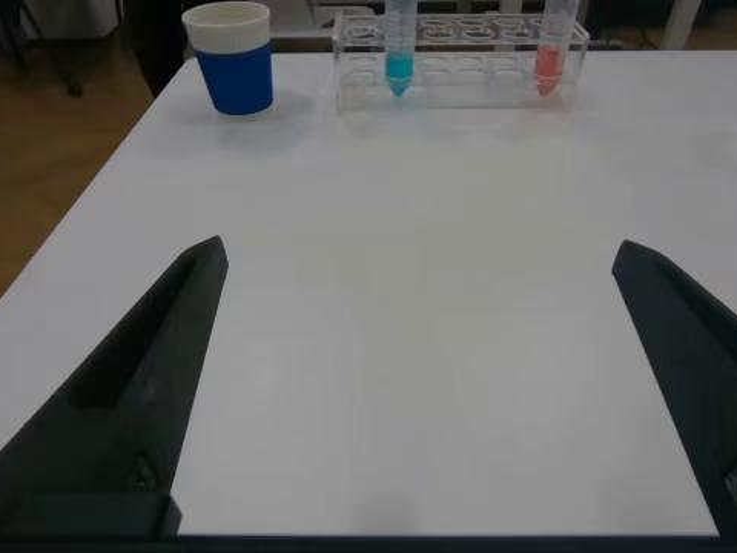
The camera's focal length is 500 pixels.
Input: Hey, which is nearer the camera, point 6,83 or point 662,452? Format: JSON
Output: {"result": "point 662,452"}
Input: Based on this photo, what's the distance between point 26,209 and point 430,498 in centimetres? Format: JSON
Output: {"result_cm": 183.7}
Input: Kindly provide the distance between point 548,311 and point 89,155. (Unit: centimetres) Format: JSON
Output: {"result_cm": 201.4}
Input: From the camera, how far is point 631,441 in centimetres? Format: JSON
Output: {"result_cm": 23.9}
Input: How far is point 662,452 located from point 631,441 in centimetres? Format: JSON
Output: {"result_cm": 1.4}
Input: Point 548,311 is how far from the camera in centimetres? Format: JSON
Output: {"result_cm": 30.1}
